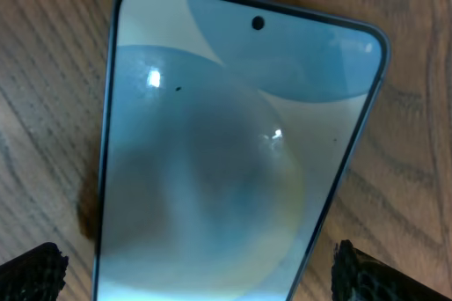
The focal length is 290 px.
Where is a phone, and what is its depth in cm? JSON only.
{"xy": [243, 83], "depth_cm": 8.1}
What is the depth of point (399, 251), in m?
0.115
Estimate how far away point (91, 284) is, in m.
0.116
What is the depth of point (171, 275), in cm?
10.3
